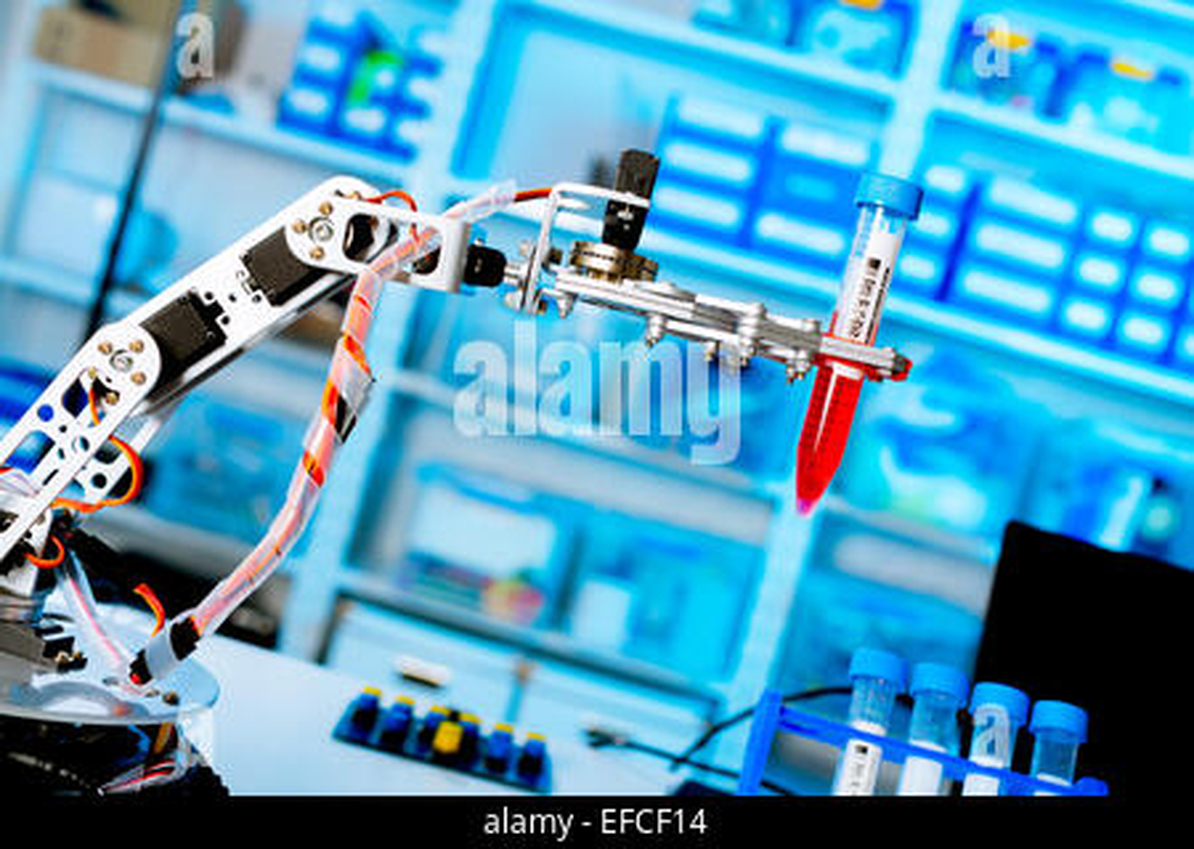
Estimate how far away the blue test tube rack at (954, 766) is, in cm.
96.1
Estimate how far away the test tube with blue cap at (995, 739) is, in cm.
98.9
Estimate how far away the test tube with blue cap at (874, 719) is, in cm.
98.7
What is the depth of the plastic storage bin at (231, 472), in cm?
237.5
